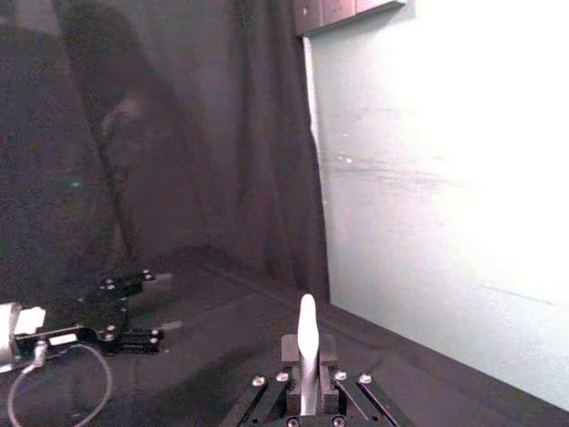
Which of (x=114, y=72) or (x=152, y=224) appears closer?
(x=114, y=72)

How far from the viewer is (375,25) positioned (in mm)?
703

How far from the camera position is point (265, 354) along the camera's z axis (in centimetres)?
45.7

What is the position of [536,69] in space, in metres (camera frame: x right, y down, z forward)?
(0.384, -0.220, 0.528)

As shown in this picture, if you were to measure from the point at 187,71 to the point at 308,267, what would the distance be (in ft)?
1.867

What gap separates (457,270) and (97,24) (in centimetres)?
86.5

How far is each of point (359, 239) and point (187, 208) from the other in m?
0.436

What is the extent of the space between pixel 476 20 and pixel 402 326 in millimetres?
654

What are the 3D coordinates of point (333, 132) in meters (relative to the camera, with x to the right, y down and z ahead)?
(0.122, -0.198, 0.857)

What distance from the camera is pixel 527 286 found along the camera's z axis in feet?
2.011

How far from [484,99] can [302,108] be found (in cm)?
40.5

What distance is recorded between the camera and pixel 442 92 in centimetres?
63.9

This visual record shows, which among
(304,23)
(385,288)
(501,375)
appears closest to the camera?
(501,375)

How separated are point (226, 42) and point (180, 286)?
55.2cm

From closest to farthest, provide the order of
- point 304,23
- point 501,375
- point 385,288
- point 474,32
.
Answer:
point 474,32 < point 501,375 < point 304,23 < point 385,288

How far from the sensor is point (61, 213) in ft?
2.385

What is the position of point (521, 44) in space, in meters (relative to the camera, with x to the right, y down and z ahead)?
(0.365, -0.262, 0.534)

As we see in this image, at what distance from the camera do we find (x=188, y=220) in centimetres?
87.4

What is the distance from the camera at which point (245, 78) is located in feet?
2.718

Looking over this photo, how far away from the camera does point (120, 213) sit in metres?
0.792

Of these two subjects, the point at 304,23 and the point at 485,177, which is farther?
the point at 304,23

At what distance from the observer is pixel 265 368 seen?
0.431 metres

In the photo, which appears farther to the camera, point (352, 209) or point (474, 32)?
point (352, 209)
